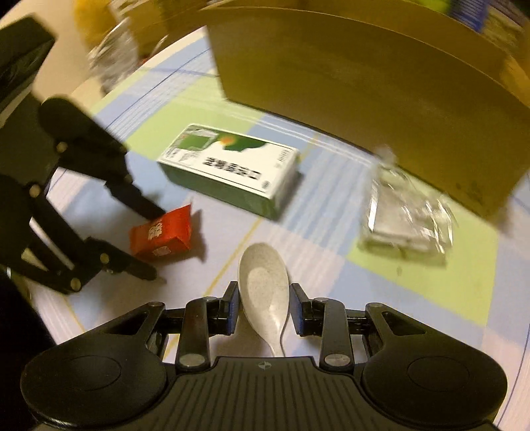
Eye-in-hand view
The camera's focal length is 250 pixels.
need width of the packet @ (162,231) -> 28 mm
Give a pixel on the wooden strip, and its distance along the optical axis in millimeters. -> I can't see the wooden strip here.
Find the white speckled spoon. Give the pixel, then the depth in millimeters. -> (265,288), 145 mm
